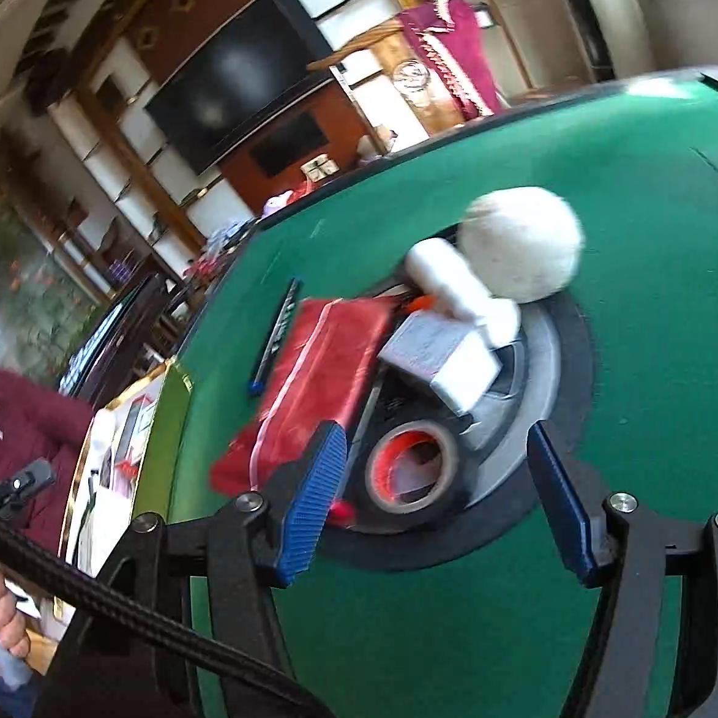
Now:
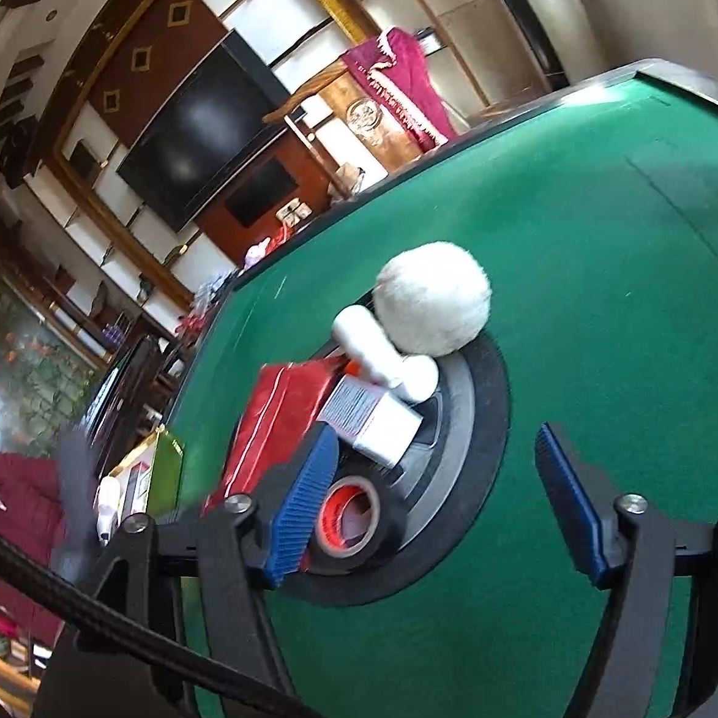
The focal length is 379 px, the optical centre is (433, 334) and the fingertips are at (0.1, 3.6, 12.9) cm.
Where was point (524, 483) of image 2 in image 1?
[609, 442]
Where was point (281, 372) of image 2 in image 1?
[328, 306]
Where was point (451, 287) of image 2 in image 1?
[550, 231]
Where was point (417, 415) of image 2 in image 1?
[497, 360]
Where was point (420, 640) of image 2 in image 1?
[477, 610]
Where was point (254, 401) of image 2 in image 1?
[294, 334]
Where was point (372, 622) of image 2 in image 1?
[426, 589]
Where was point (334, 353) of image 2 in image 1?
[390, 292]
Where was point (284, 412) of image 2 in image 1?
[332, 348]
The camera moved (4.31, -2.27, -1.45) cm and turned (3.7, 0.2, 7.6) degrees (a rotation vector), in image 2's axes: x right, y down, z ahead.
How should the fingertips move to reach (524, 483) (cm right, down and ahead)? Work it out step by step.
In image 1: (609, 442)
Lens distortion: too large to triangulate
Depth by eye ≈ 16.3 cm
Right of the camera ≈ 4.3 cm
Down from the camera ≈ 6.9 cm
From the fingertips = (right, down, depth) − fingertips = (4.3, 6.9, 16.3) − (0.1, 3.6, 12.9) = (4.2, 3.3, 3.4) cm
Between the fingers? no
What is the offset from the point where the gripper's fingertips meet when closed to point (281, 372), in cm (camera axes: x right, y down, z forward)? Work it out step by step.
In image 1: (328, 306)
Lens distortion: too large to triangulate
Depth by eye ≈ 27.9 cm
Right of the camera ≈ -11.8 cm
Down from the camera ≈ 3.0 cm
From the fingertips = (right, down, depth) − fingertips = (-11.8, 3.0, 27.9) − (0.1, 3.6, 12.9) = (-11.9, -0.6, 15.0) cm
Between the fingers? no
